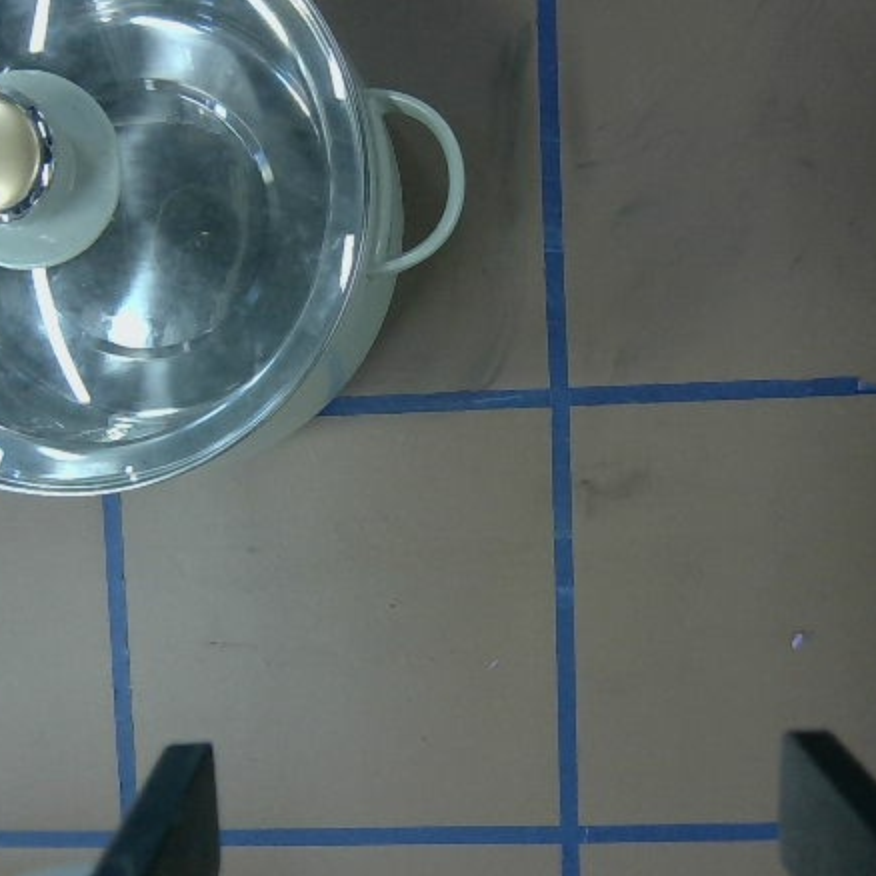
Prompt: How far forward until the jaws are level with the lid, in cm?
Response: 17.0 cm

Prompt: Relative to where the hand is now, is the lid left or right?
Response: left

